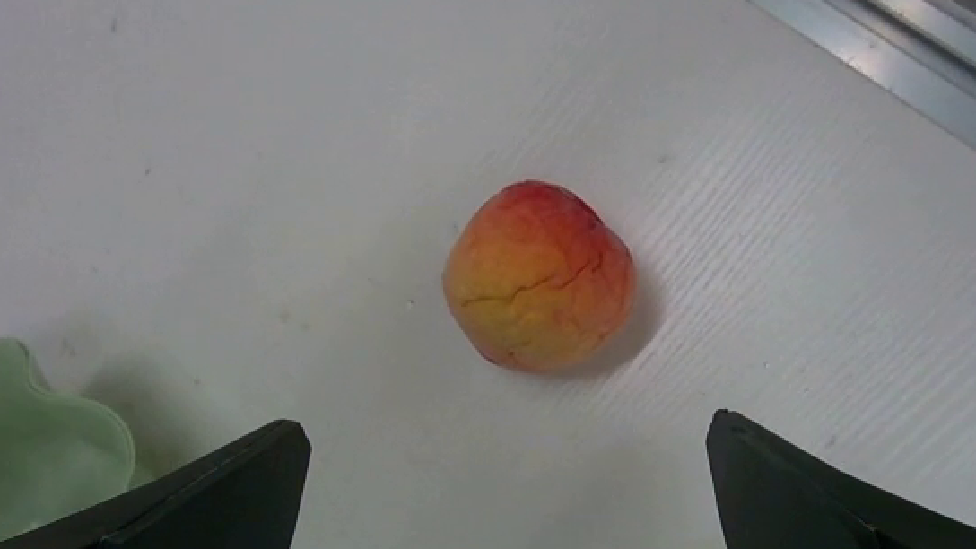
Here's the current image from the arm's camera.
Quick one: is the orange-red peach under 14 cm wide?
Options: No | Yes
Yes
What's the as-the-crow-flies distance from the orange-red peach at (539, 277) to the pale green fruit bowl at (33, 445)?
Options: 48 cm | 31 cm
31 cm
The metal rail or the orange-red peach, which one's closer?
Options: the metal rail | the orange-red peach
the orange-red peach
What is the depth value of the pale green fruit bowl?
Options: 8 cm | 17 cm | 36 cm | 4 cm
36 cm
